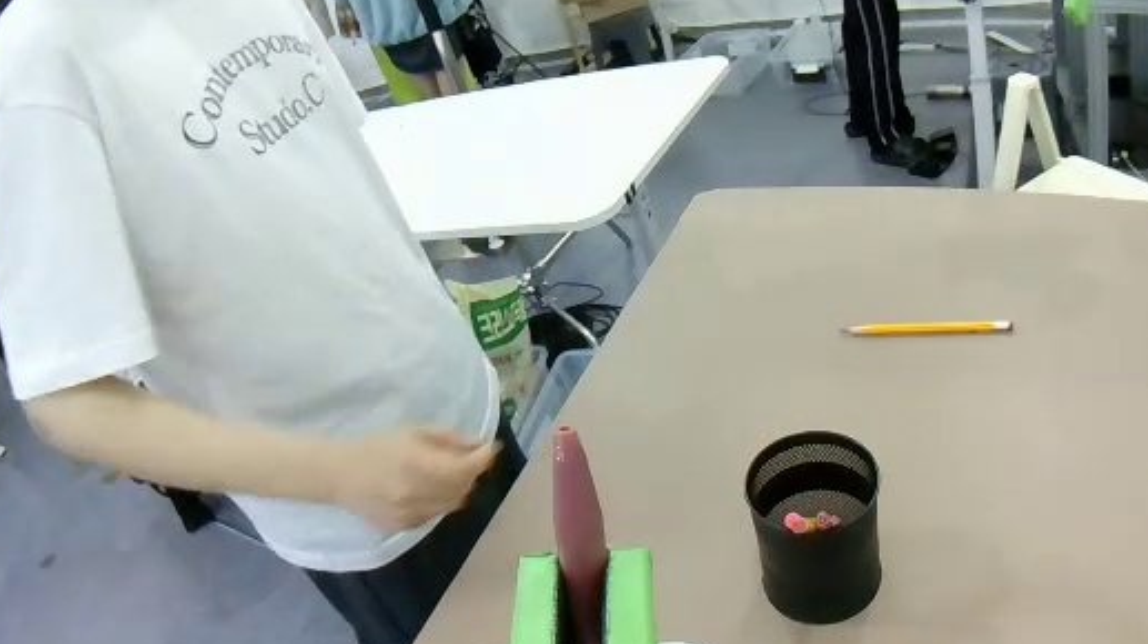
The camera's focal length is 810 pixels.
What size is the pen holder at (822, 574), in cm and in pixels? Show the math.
Real span ≈ 12.5 cm
Opposite edges: (811, 433), (816, 622)
Span in the image = √((816 - 811)² + (622 - 433)²) = 189 px
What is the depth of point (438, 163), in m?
1.367
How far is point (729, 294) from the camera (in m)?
0.811
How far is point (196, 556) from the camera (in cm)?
224.7
